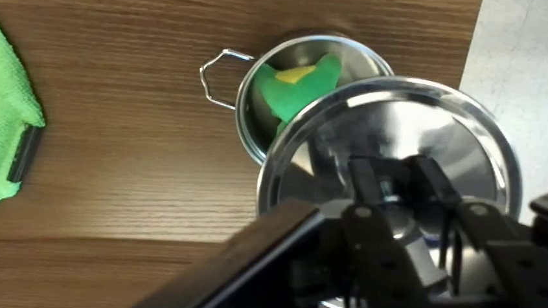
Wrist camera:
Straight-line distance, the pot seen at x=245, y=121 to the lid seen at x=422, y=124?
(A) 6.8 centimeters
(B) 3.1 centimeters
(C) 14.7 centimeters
C
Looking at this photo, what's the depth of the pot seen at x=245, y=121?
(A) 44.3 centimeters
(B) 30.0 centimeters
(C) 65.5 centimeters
B
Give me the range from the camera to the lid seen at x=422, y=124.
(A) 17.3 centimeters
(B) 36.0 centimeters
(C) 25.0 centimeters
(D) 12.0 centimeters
A
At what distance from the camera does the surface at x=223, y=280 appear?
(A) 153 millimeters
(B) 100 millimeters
B
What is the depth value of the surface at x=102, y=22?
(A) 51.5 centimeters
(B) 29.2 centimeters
B
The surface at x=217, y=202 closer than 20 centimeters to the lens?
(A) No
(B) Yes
A
